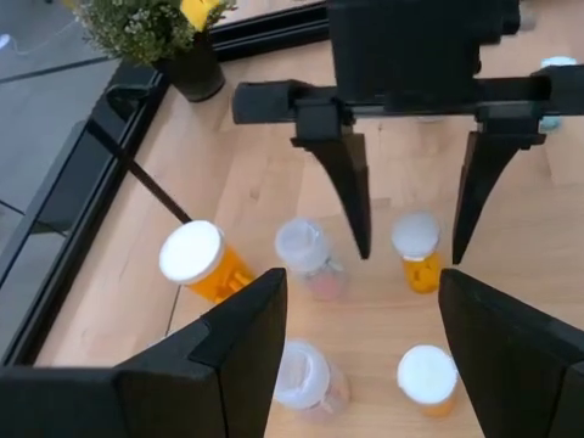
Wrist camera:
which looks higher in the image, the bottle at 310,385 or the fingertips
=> The fingertips
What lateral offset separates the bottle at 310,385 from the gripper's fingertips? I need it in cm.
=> Left: 1.9 cm
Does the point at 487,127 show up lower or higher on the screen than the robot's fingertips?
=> Higher
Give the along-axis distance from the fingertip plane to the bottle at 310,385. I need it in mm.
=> About 61 mm
